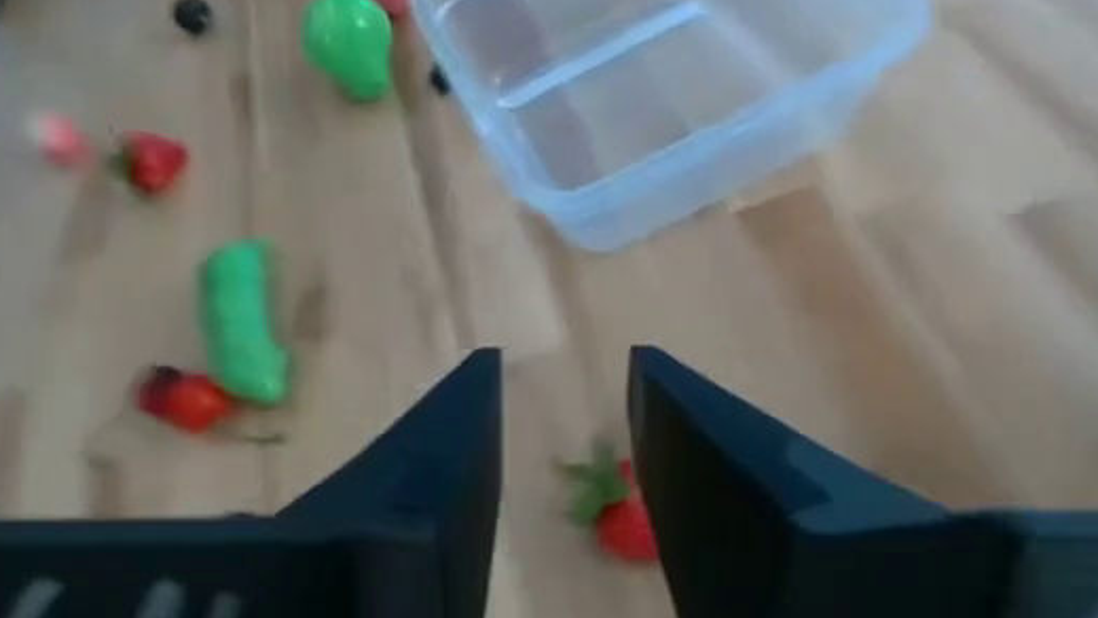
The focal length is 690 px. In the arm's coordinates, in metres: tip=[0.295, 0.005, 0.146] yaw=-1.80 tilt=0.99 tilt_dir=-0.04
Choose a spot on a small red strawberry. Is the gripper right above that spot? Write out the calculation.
Small red strawberry: at (618, 515)
Going straight down, the gripper lands at: (666, 569)
Error right in the image ≈ -0.014 m
Error up in the image ≈ 0.015 m
Image right, in the arm's axes = (cos(yaw), sin(yaw)) = (cos(-1.80), sin(-1.80)) = (-0.227, -0.974)
Image up, in the arm's axes = (-sin(yaw), cos(yaw)) = (0.974, -0.227)
Move = error right · image right + error up · image up = -0.014 · (-0.227, -0.974) + 0.015 · (0.974, -0.227) = (0.018, 0.010) m
Target = tip + move = (0.295, 0.005) + (0.018, 0.010) = (0.313, 0.015) m
Distance to move = √(0.018² + 0.010²) = 0.021 m
Lined up (within 0.02 m)? 0.021 ≥ 0.02, so no
